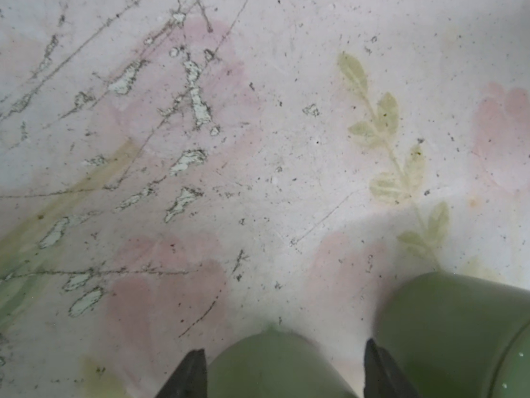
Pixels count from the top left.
The separation between the fingertips and the sage green tea canister at (529,375) measures 78 mm.
